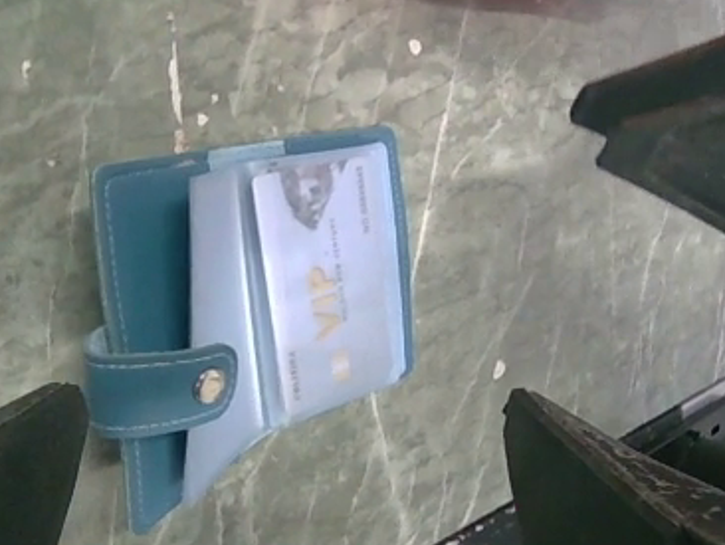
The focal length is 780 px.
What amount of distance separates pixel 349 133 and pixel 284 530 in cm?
15.3

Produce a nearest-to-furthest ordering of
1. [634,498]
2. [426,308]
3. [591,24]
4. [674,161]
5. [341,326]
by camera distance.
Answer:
[634,498], [674,161], [341,326], [426,308], [591,24]

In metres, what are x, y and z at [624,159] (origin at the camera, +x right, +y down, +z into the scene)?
(0.071, -0.030, 0.216)

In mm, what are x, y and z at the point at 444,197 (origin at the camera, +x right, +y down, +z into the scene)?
(36, -33, 346)

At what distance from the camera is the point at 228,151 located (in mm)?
259

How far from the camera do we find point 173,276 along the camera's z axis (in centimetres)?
20.9

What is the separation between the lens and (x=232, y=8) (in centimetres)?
26.0

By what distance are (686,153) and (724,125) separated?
0.01 m

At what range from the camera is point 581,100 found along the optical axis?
0.25 metres

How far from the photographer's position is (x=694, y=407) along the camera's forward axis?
1.853 ft

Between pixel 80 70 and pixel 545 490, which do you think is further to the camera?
pixel 80 70

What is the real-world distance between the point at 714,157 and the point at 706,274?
38.2 centimetres

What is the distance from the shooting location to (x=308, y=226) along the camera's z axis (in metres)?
0.27

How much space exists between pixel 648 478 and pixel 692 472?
447 mm

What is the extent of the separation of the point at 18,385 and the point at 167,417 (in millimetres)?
58

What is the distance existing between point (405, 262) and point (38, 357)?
15.2 centimetres

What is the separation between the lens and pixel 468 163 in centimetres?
35.7

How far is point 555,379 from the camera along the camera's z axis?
426 mm

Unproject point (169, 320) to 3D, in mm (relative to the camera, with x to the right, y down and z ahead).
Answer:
(-53, 13, 209)

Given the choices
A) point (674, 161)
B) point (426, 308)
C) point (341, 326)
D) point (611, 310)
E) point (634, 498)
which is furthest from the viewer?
point (611, 310)

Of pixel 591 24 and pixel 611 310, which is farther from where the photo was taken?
pixel 611 310

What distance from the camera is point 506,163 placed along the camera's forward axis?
0.38m

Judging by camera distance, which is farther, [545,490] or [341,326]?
[341,326]
